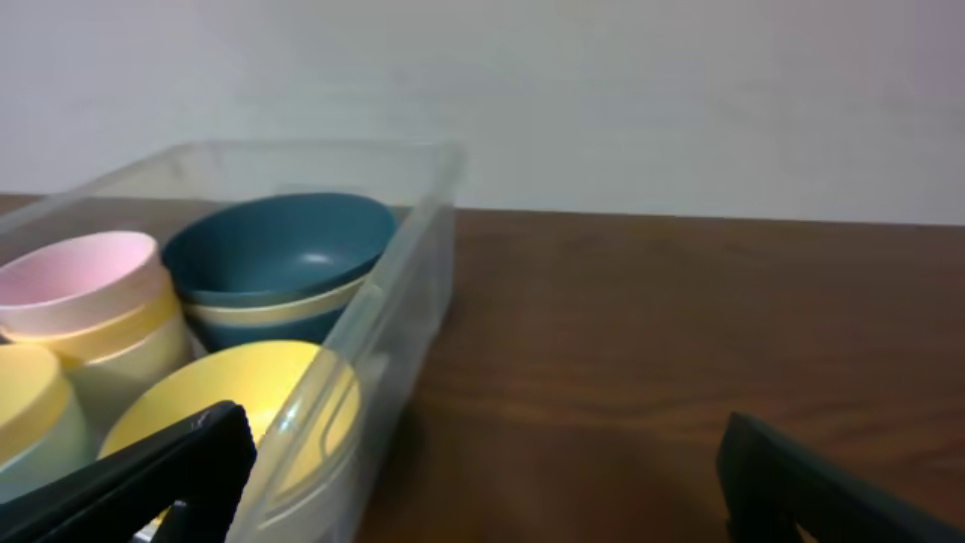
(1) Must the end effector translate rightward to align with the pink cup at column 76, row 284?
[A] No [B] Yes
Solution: [A] No
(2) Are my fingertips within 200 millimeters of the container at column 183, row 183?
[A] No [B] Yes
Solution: [A] No
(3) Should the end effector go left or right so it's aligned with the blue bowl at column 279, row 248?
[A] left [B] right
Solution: [A] left
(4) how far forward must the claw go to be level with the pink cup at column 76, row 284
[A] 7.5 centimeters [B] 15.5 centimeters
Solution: [B] 15.5 centimeters
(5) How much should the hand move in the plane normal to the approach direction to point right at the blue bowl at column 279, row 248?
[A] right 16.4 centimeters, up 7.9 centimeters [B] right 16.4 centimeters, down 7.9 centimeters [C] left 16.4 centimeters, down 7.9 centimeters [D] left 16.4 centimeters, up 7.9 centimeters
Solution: [C] left 16.4 centimeters, down 7.9 centimeters
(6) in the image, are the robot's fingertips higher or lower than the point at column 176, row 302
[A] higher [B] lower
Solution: [B] lower
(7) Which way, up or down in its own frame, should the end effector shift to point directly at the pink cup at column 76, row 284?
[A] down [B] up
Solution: [A] down
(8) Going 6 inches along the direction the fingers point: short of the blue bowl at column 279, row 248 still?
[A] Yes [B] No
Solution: [A] Yes
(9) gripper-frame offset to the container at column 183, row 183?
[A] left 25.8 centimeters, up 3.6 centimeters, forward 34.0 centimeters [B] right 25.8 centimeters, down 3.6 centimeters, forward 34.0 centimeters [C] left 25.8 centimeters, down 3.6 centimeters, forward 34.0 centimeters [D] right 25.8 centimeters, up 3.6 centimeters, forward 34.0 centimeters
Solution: [C] left 25.8 centimeters, down 3.6 centimeters, forward 34.0 centimeters
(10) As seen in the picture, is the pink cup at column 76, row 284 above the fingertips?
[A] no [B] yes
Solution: [B] yes
